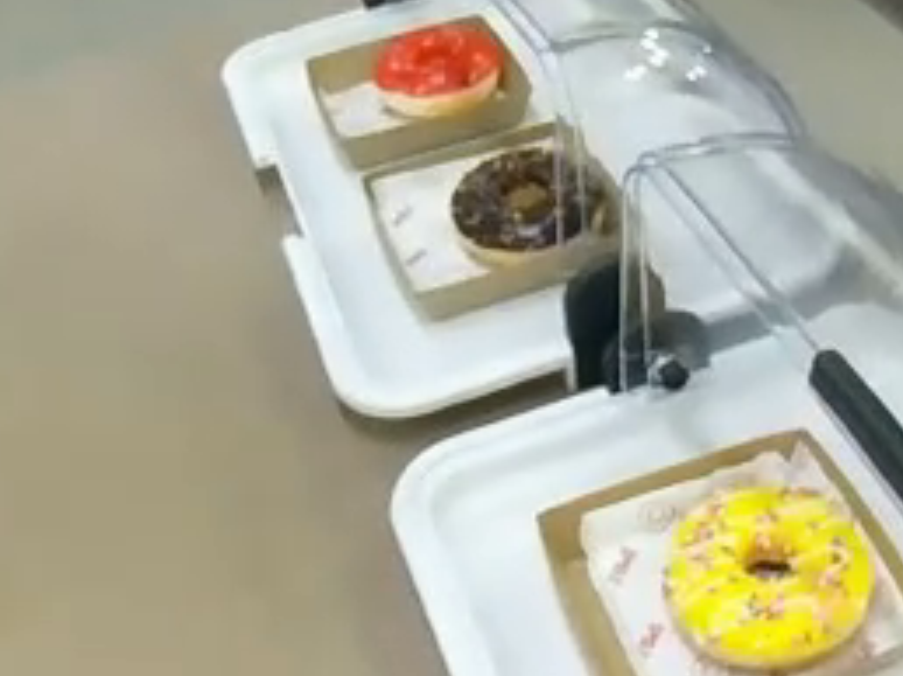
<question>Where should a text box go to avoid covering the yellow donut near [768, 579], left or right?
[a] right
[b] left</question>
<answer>[b] left</answer>
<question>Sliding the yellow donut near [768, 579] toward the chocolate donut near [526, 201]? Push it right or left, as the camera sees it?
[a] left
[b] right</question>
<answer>[a] left</answer>
